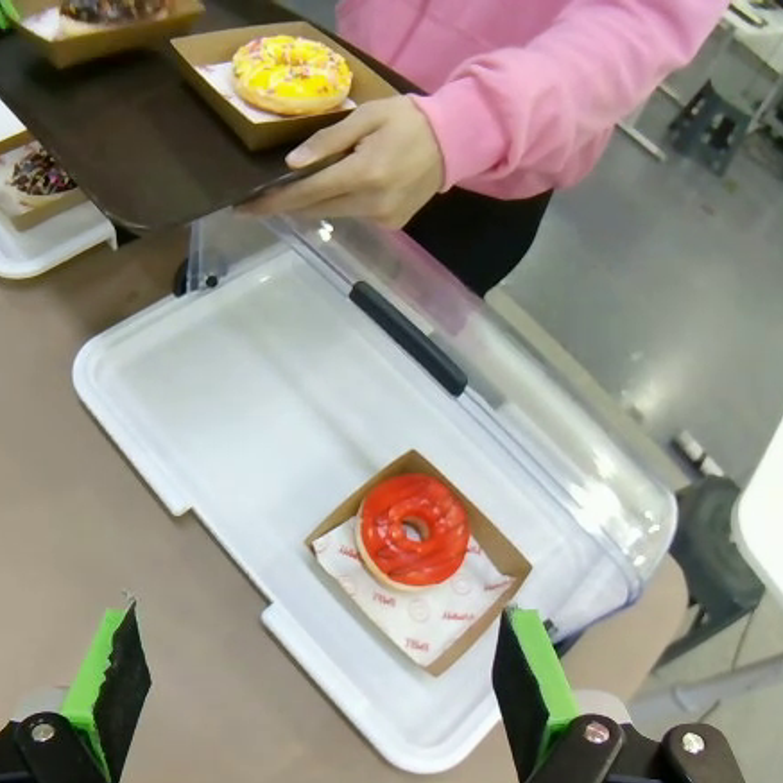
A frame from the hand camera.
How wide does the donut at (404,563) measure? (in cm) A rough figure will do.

9

